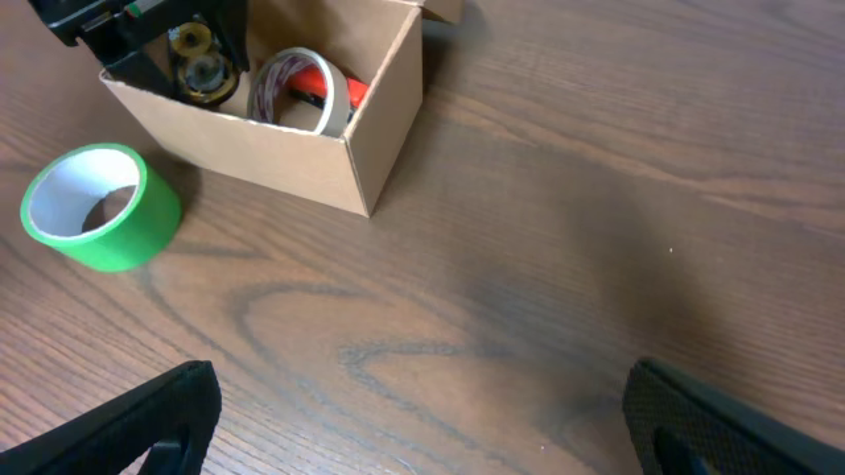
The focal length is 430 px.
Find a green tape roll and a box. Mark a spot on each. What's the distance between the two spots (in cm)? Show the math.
Green tape roll: at (103, 166), depth ≈ 34.4 cm
Box: at (330, 170), depth ≈ 29.8 cm
Offset in the image plane ≈ 19.5 cm
Depth offset = 34.4 - 29.8 = 4.6 cm
Total distance = √(offset in the image plane² + depth offset²) = √(19.5² + 4.6²) = 20.0 cm
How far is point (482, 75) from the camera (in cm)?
41.8
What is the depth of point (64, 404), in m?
0.293
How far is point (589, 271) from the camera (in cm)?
32.4
